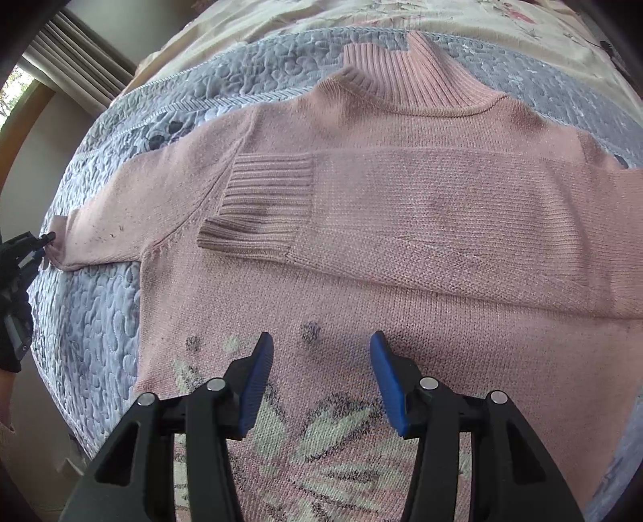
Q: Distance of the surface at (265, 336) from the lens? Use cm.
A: 12 centimetres
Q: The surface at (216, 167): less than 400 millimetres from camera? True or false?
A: true
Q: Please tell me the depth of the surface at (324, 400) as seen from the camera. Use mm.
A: 127 millimetres
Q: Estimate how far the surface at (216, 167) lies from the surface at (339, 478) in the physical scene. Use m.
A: 0.26 metres
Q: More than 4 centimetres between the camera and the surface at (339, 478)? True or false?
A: true
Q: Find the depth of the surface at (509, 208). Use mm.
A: 131 millimetres
